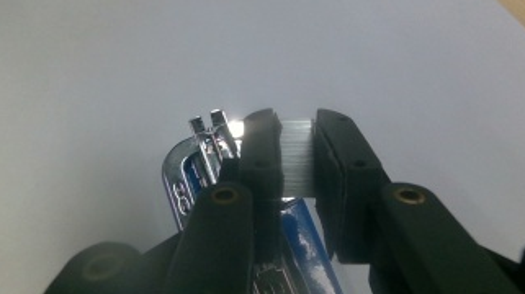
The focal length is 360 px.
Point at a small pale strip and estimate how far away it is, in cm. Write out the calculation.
Position in the image: (295, 155)
Endpoints: (296, 120), (296, 196)
Size in pixels = 196 - 120 = 76 px
True size ~ 2.4 cm
Distance from the camera = focal length * true size / size in pixels = 360 * 2.4 / 76 = 11.4 cm
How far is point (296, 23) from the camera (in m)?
0.221
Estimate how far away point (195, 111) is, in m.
0.193
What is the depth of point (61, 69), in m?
0.207
